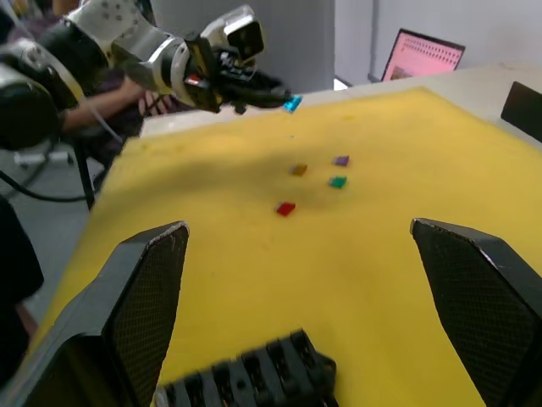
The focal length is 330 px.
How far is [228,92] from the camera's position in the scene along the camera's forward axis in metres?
0.324

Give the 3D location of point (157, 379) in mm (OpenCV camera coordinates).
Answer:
(-26, 40, 77)

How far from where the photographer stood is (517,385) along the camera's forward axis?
6.3 cm

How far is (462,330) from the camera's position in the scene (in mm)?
79

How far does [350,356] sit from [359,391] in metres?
0.020

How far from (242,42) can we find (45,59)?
188 millimetres

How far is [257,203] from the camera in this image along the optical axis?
1.129 ft

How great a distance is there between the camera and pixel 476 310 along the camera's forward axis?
0.073 meters

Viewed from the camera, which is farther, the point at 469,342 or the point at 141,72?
the point at 141,72

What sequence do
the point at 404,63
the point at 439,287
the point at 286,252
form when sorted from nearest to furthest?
the point at 439,287
the point at 286,252
the point at 404,63

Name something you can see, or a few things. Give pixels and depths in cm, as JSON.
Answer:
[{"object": "fuse box", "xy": [255, 380], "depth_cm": 17.4}]

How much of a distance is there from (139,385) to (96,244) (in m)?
0.291

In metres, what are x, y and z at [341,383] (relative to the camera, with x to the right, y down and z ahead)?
(0.041, 0.104, 0.195)

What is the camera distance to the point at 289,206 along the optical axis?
0.327 metres

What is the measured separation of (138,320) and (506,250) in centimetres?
7.8

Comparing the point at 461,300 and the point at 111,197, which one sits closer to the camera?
the point at 461,300

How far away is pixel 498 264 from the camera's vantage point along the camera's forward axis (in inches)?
2.67

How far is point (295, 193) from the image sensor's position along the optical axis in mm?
352
